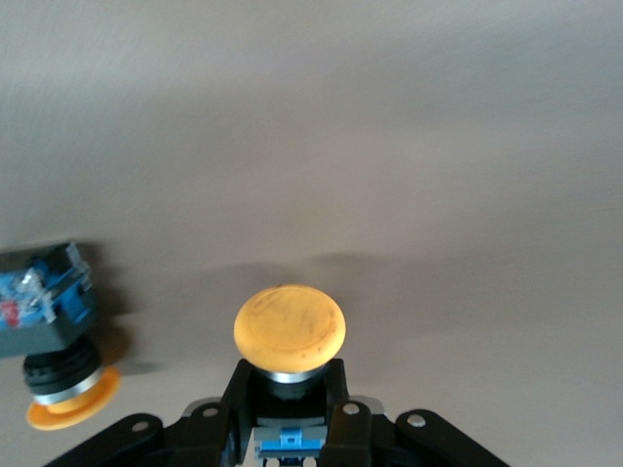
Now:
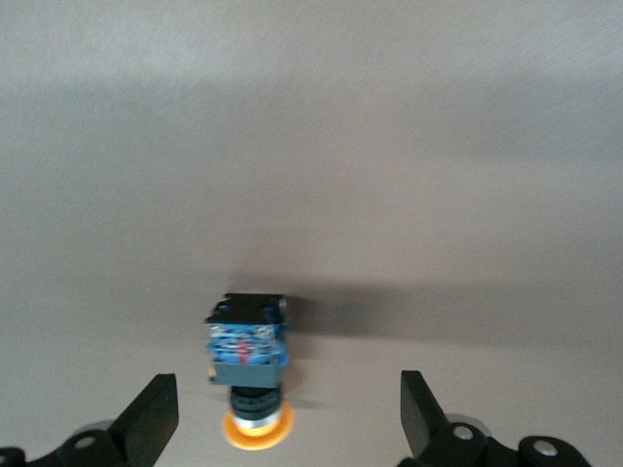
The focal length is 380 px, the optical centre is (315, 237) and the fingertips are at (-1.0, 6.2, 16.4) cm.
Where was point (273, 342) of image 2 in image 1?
[41, 292]
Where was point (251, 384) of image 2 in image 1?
[35, 350]
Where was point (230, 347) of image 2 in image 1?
out of view
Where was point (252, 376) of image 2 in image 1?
[32, 340]
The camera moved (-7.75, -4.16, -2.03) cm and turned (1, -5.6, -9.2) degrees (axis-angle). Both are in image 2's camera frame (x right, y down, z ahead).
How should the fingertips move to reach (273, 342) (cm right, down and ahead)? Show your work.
Match in image 1: (41, 292)
Lens distortion: small
With the camera's turn undone = (41, 292) rotated by (-1, 5.6, 9.2) degrees = (88, 256)
Shift in x = 88 - 273 = -185 px
Pixels from centre = 88 - 315 = -227 px
Depth = (focal length * move right - pixels from centre * move ahead) / shift = (380 * (-7.75) - (-227) * (-2.03)) / (-185) = (-2945 - 460.81) / (-185) = -3405.81 / (-185) = 18.4 cm
Right of the camera = (x - centre x) * depth / focal length = (273 - 315) * 18.4 / 380 = -2.0 cm
Down from the camera = (y - centre y) * depth / focal length = (342 - 237) * 18.4 / 380 = 5.1 cm
From the fingertips = (right, down, depth) - fingertips = (-2.0, 5.1, 18.4) - (-1.0, 6.2, 16.4) = (-1.0, -1.1, 2.0) cm
Between the fingers? no
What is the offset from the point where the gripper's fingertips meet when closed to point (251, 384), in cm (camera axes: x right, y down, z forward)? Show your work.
Match in image 1: (35, 350)
Lens distortion: small
With the camera's turn undone = (35, 350) rotated by (-1, 5.6, 9.2) degrees = (74, 309)
Shift in x = 74 - 251 = -177 px
Pixels from centre = 74 - 315 = -241 px
Depth = (focal length * move right - pixels from centre * move ahead) / shift = (380 * (-7.75) - (-241) * (-2.03)) / (-177) = (-2945 - 489.23) / (-177) = -3434.23 / (-177) = 19.4 cm
Right of the camera = (x - centre x) * depth / focal length = (251 - 315) * 19.4 / 380 = -3.3 cm
Down from the camera = (y - centre y) * depth / focal length = (384 - 237) * 19.4 / 380 = 7.5 cm
From the fingertips = (right, down, depth) - fingertips = (-3.3, 7.5, 19.4) - (-1.0, 6.2, 16.4) = (-2.3, 1.3, 3.0) cm
Between the fingers? no
